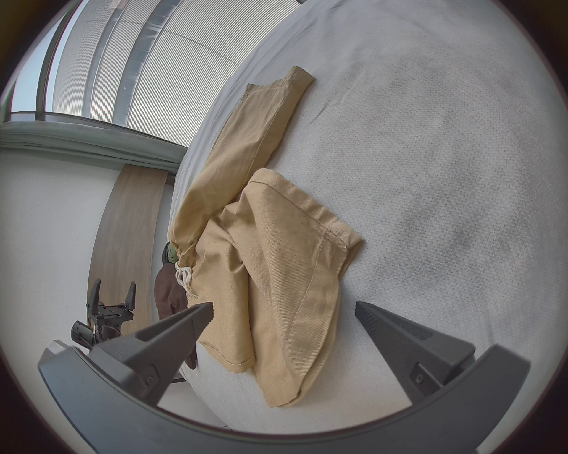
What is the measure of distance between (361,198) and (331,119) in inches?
3.09

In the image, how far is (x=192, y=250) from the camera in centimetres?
28.5

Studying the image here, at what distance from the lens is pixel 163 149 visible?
90.7 cm

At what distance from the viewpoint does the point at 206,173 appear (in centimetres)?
19.3

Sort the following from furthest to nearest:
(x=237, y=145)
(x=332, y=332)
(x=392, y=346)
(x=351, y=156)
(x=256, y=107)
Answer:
(x=256, y=107), (x=237, y=145), (x=351, y=156), (x=332, y=332), (x=392, y=346)

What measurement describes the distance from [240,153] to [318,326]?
18.0cm

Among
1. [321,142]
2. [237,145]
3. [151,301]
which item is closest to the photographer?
[321,142]

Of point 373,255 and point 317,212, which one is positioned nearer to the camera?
point 373,255

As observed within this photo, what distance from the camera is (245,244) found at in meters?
0.156

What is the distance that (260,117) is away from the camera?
0.188 metres

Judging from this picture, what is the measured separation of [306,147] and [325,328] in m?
0.142

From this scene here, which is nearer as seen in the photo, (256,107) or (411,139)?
(411,139)

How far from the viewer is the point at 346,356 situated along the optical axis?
0.080 m

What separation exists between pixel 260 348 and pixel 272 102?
0.279 meters

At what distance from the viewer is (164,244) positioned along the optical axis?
2.806 ft

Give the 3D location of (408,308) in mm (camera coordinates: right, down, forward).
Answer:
(68, 44, 63)

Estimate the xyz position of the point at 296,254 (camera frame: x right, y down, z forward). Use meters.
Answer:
(0.008, 0.017, 0.094)

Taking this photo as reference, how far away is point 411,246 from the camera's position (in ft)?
0.223

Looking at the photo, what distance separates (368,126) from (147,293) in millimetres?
1085

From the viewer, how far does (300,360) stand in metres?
0.070

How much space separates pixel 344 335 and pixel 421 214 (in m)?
0.089

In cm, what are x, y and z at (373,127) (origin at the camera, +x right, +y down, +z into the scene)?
(6.3, -7.0, 8.6)
